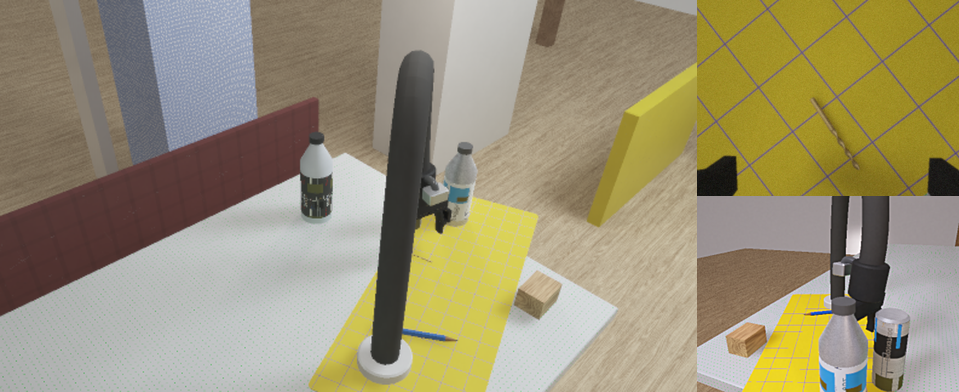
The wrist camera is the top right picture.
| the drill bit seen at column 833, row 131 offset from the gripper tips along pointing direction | 3.7 cm |
